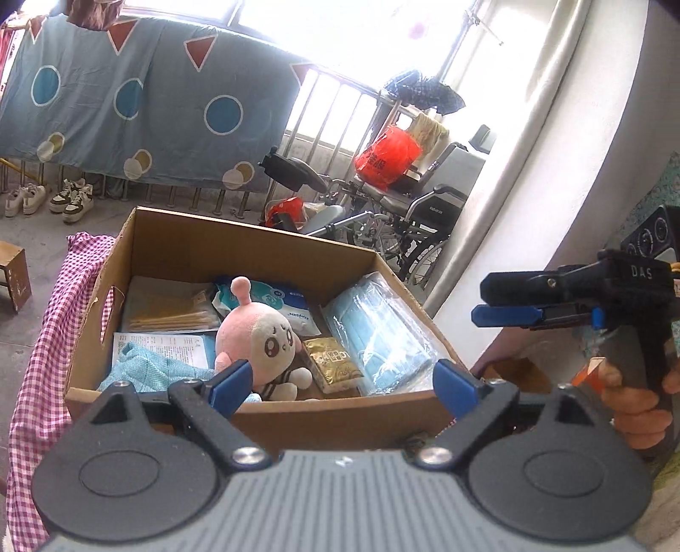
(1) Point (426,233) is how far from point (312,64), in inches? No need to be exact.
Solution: 44
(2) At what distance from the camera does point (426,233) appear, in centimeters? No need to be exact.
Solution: 142
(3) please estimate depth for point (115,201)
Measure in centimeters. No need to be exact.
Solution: 144
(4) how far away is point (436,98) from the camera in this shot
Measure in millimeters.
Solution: 1323
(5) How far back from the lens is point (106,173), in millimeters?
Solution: 1317
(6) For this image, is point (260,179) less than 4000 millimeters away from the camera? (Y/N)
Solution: Y.
